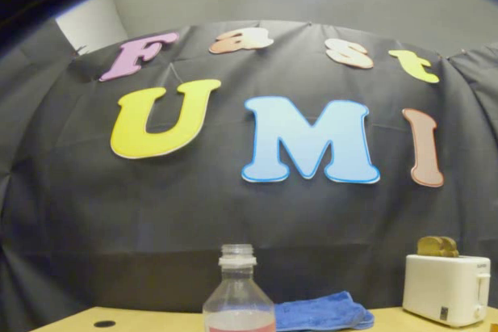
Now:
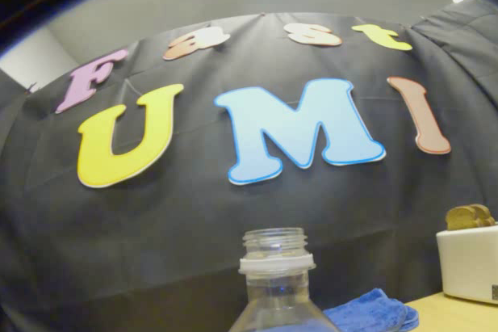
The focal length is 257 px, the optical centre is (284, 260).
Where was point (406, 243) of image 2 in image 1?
[378, 257]
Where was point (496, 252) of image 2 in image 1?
[451, 280]
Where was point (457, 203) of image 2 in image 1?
[432, 233]
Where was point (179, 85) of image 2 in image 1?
[217, 81]
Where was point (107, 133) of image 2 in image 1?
[144, 111]
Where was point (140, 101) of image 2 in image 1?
[180, 88]
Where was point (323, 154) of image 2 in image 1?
[325, 169]
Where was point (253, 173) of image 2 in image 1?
[263, 174]
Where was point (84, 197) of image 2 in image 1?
[111, 164]
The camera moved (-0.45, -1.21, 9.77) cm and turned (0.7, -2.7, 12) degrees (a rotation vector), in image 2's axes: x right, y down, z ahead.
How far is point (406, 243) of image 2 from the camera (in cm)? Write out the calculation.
Match in image 1: (378, 257)
Lens distortion: too large to triangulate
Depth by eye: about 54.3 cm
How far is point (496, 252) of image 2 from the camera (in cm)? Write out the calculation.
Match in image 1: (451, 280)
Lens distortion: too large to triangulate
Depth by eye: about 34.8 cm
